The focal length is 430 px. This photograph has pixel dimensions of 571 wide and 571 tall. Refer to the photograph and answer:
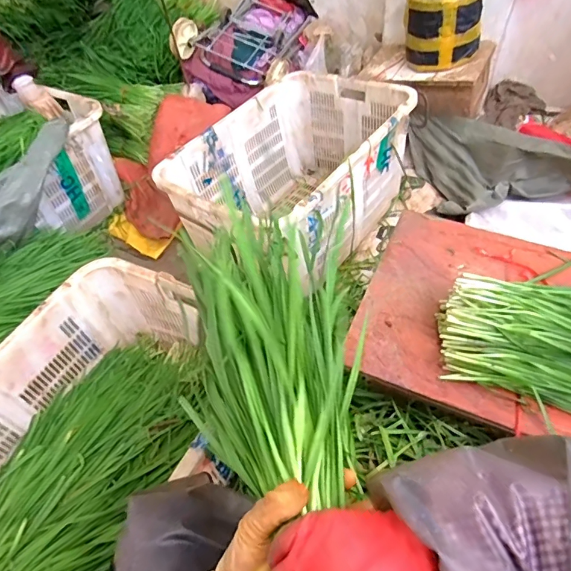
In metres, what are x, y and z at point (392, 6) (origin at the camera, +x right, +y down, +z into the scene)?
(0.402, -1.043, 1.630)

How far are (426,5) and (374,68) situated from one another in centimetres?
27.9

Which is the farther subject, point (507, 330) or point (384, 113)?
point (384, 113)

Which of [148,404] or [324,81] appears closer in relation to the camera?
[148,404]

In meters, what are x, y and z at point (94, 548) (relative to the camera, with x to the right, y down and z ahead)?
(-0.311, 0.430, 0.706)

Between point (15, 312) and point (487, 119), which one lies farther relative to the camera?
point (487, 119)

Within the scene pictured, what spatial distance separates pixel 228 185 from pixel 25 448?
894 mm

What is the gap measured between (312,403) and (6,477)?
736mm

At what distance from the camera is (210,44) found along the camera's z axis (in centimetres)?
170.0

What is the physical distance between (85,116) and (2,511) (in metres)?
1.11

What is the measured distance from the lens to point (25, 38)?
199.1cm

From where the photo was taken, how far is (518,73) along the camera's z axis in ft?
5.95

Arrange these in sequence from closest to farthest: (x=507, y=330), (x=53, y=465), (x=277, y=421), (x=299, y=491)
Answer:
(x=299, y=491), (x=277, y=421), (x=507, y=330), (x=53, y=465)

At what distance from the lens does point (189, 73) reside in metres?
1.73

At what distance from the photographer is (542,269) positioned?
2.539 feet

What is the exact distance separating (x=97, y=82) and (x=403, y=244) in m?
1.57

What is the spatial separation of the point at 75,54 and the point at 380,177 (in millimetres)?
1712

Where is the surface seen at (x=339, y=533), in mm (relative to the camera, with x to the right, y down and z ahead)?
(39, 179, 312)

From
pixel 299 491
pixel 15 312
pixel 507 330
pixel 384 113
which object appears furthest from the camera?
pixel 384 113

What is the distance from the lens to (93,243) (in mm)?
1250

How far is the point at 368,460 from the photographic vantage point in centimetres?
66.1

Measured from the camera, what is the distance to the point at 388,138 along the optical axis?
3.913 ft

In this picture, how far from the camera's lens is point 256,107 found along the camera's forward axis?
139.0 cm
